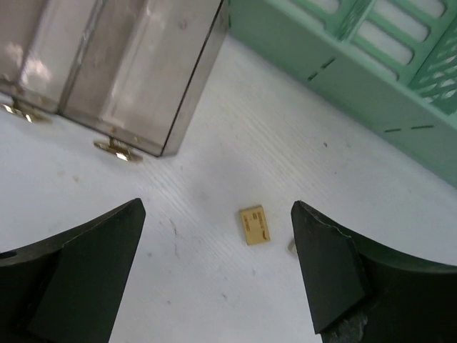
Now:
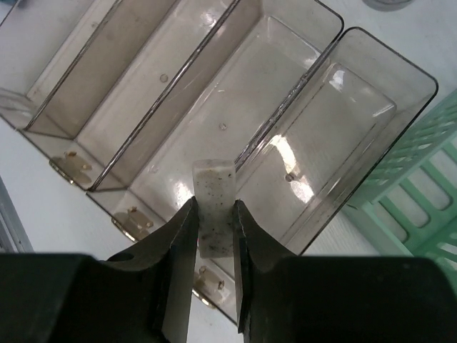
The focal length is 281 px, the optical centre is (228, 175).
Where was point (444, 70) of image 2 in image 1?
out of view
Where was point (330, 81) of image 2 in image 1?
out of view
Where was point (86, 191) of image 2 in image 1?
out of view
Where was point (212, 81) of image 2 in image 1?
out of view
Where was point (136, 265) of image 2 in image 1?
on the gripper
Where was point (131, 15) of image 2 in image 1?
out of view
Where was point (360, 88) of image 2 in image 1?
out of view
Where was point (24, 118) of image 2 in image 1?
out of view
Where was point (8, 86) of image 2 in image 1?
out of view
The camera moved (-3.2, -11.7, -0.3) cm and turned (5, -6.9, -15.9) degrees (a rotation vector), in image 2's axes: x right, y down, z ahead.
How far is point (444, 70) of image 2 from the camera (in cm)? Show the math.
In image 1: out of view, so can't triangulate
Depth ≈ 24.4 cm
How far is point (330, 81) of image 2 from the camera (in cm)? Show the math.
In image 1: out of view, so can't triangulate
Depth ≈ 25.7 cm
